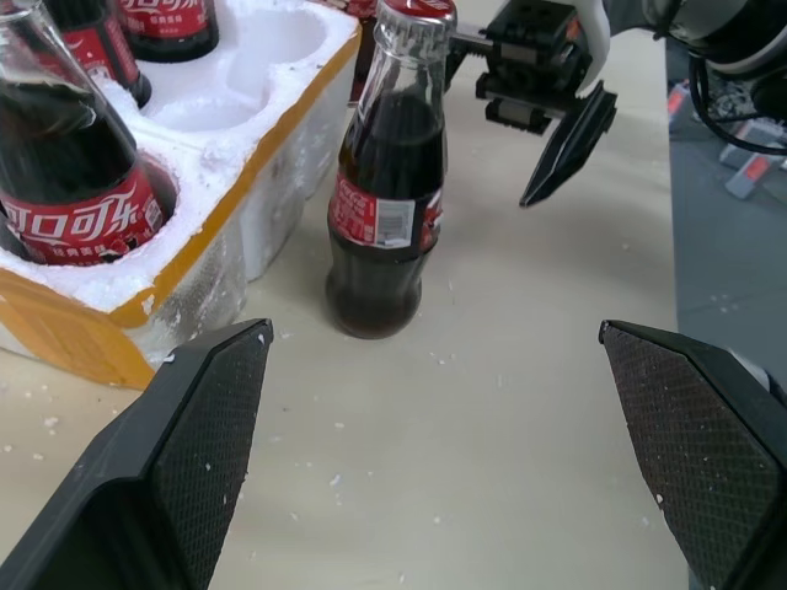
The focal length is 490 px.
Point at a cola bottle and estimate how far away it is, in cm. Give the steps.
Location: (386, 203)
Endpoints: (339, 164), (445, 172)
Apparent size = sqrt((445 - 339)^2 + (172 - 164)^2) = 106 px
Real size ≈ 4.5 cm
Depth = focal length * real size / apparent size = 490 * 4.5 / 106 = 20.8 cm
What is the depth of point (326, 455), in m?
0.234
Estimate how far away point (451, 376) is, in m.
0.270
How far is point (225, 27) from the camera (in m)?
0.307
